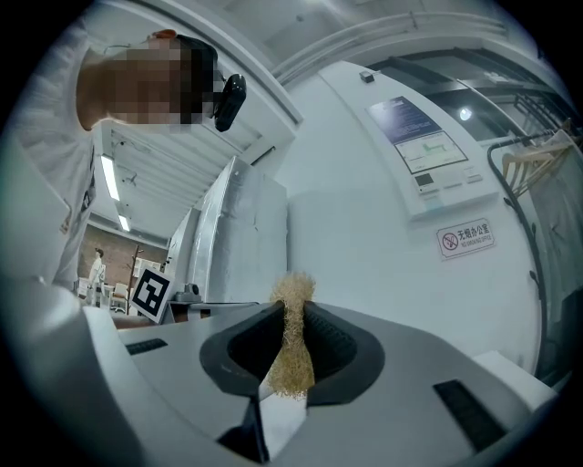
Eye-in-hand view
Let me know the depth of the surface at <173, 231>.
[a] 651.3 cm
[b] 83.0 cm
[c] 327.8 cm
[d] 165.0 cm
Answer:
[c] 327.8 cm
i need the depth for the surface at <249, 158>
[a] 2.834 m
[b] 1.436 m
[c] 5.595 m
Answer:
[b] 1.436 m
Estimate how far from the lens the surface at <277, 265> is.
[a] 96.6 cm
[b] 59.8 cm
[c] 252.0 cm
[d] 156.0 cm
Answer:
[b] 59.8 cm
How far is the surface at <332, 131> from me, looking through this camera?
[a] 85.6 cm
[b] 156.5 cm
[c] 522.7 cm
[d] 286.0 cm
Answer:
[a] 85.6 cm
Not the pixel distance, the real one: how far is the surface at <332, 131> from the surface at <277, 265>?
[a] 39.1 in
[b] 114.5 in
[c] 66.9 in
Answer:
[a] 39.1 in
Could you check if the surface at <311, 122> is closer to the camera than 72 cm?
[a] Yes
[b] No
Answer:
[b] No
